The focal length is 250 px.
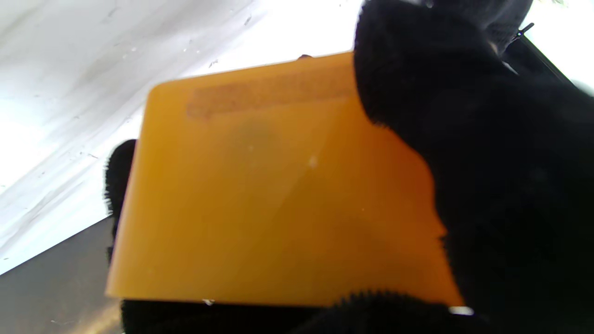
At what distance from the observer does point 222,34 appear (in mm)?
267

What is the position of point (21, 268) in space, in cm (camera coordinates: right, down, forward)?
(-41.8, 15.3, 37.7)

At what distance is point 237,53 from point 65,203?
29.8 centimetres

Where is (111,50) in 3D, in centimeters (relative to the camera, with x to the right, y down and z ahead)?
(-15.0, -9.6, 20.4)

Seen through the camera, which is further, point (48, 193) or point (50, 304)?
point (50, 304)

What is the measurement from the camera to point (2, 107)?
18.4 cm

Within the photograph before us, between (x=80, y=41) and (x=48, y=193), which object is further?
(x=48, y=193)

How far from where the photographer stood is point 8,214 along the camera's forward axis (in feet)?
0.90

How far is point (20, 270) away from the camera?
375 mm

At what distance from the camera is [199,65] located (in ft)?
0.93

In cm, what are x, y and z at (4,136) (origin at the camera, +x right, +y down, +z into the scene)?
(-23.8, -2.6, 20.2)

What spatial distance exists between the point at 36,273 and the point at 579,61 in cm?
193.2

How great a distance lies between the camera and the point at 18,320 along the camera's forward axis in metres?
0.35

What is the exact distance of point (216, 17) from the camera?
0.807 feet

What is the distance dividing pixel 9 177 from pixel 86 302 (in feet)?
0.80

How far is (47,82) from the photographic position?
0.627 ft

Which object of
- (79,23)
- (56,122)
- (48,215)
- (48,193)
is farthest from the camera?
(48,215)

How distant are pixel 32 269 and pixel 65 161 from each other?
251 millimetres

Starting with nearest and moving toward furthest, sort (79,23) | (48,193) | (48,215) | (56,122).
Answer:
(79,23)
(56,122)
(48,193)
(48,215)

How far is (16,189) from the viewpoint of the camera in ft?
0.83

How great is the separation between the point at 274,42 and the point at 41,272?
1.605 ft

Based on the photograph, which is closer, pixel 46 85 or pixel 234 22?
pixel 46 85

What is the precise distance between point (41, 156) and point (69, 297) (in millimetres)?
263
